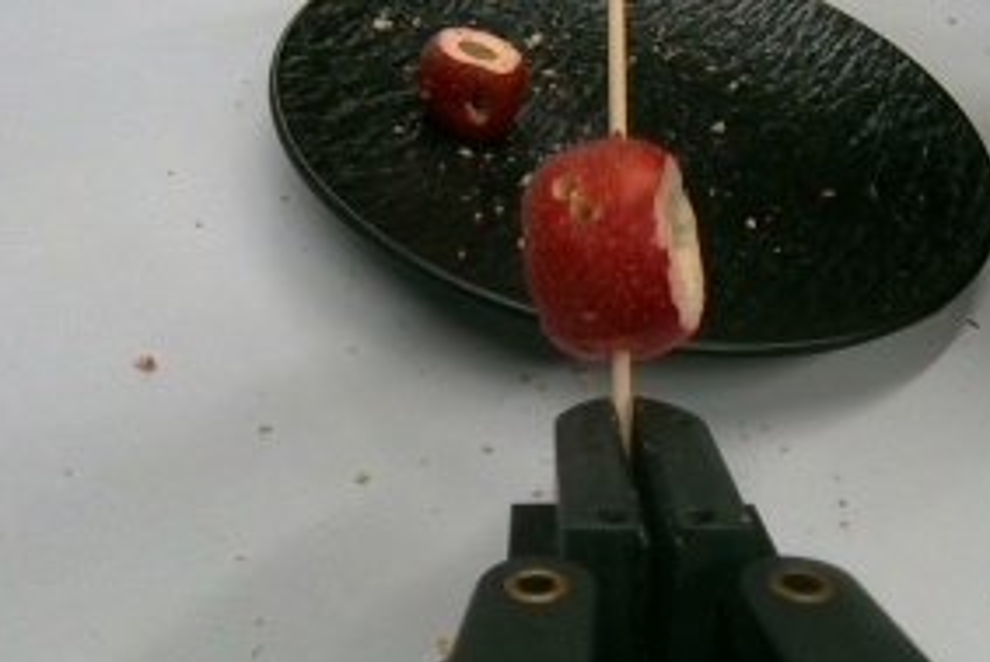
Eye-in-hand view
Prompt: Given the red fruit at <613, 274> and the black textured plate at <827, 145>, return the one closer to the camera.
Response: The red fruit.

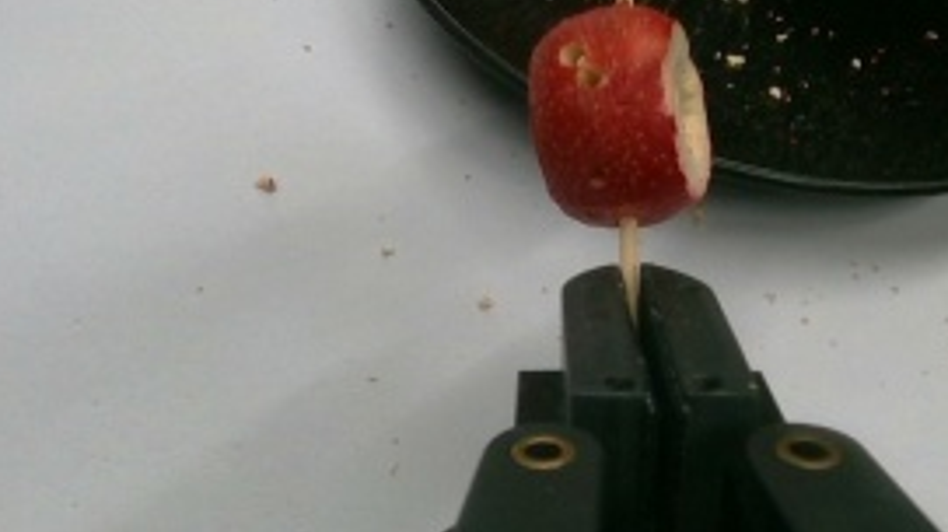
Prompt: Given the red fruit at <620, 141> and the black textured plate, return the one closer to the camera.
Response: The red fruit.

